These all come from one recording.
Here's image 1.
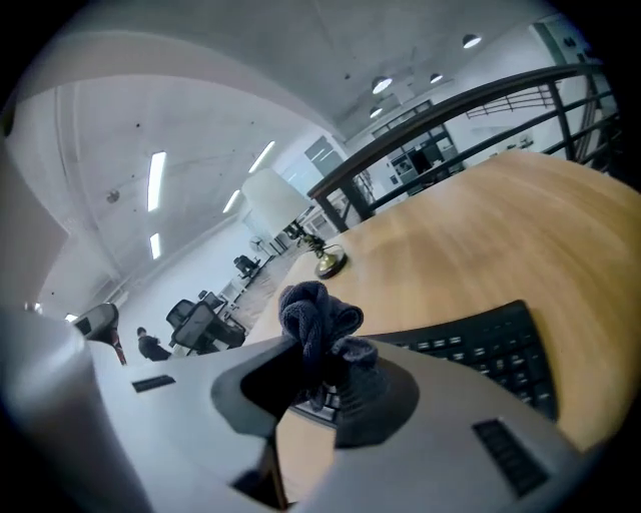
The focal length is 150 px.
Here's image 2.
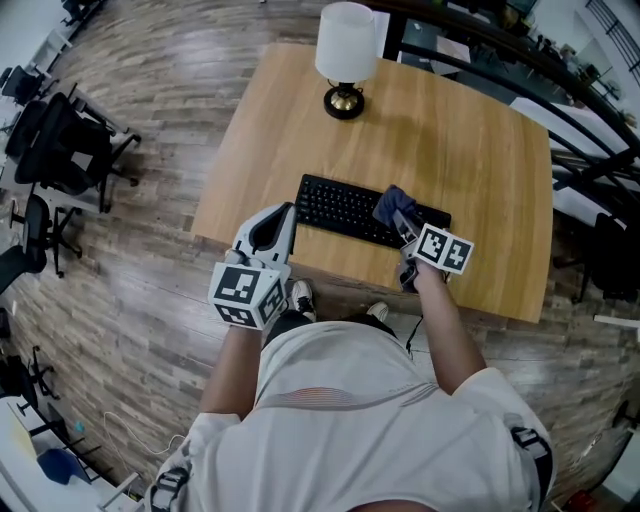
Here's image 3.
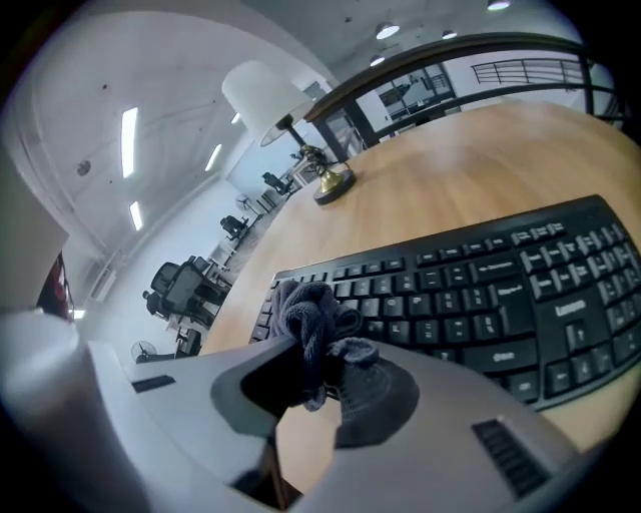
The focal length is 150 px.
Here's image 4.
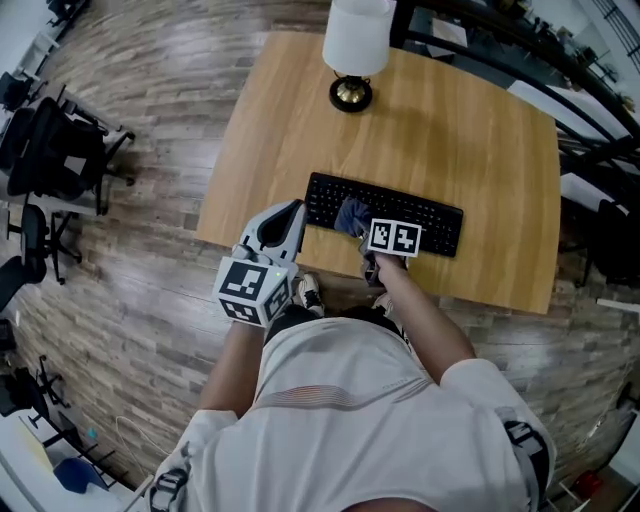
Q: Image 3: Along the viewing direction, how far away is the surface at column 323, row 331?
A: 0.08 meters
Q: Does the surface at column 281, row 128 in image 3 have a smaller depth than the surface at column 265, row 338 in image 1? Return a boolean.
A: true
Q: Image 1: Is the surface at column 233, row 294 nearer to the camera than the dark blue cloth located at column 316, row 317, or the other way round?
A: the dark blue cloth located at column 316, row 317
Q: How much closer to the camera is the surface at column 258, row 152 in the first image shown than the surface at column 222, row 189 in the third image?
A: 0.74 meters
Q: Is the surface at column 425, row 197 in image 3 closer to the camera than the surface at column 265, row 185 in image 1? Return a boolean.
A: true
